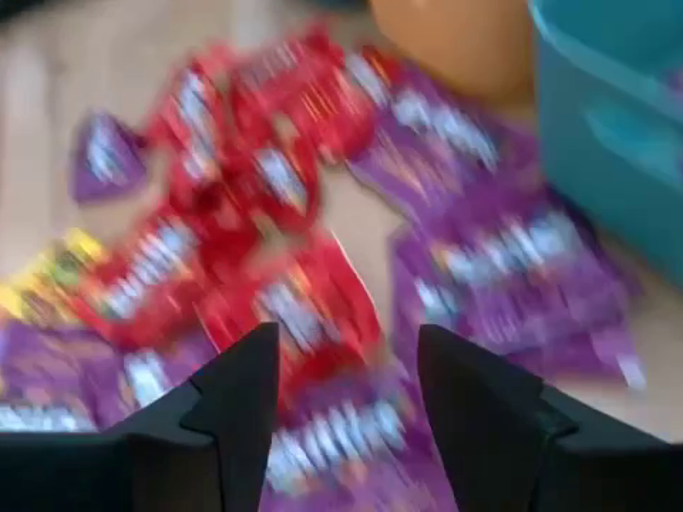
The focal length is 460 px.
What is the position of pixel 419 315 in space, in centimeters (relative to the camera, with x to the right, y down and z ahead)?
(3.1, 2.4, 18.7)

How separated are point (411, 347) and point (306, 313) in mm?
43

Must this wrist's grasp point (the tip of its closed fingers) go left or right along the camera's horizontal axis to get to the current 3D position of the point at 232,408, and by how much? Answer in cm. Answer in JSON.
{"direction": "left", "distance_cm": 1.8}

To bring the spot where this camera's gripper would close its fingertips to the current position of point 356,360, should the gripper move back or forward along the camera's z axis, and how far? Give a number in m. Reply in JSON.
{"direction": "forward", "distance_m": 0.058}

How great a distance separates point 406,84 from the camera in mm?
250

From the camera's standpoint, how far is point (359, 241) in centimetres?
22.1

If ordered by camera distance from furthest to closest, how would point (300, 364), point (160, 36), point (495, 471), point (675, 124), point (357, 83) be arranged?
point (160, 36) → point (357, 83) → point (300, 364) → point (675, 124) → point (495, 471)

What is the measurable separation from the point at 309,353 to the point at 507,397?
0.351ft

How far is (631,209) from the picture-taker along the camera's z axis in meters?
0.170

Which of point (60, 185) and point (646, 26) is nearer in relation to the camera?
point (646, 26)

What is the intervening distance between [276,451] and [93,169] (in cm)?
21.8

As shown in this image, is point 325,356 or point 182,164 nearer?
point 325,356

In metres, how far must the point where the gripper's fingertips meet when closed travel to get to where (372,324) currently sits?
0.067

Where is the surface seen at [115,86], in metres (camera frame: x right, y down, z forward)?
(-0.175, -0.132, 0.346)

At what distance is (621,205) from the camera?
17.4 centimetres

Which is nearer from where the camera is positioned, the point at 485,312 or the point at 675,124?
the point at 675,124

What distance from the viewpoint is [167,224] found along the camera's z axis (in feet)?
0.746

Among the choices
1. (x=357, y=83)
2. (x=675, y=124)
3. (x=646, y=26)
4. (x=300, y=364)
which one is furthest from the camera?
(x=357, y=83)

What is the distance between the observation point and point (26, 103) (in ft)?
1.186

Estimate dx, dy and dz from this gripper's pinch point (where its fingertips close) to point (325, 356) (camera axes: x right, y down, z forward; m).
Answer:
(-0.009, 0.018, 0.059)

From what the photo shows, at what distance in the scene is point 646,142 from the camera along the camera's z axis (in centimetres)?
14.5

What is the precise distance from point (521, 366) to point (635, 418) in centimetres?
3.8

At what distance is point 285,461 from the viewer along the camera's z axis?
5.94 inches

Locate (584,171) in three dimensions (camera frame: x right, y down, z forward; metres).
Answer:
(0.091, -0.032, 0.180)

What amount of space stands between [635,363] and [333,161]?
16.1 cm

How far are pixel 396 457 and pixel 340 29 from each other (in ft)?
0.928

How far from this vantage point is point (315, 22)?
1.097 feet
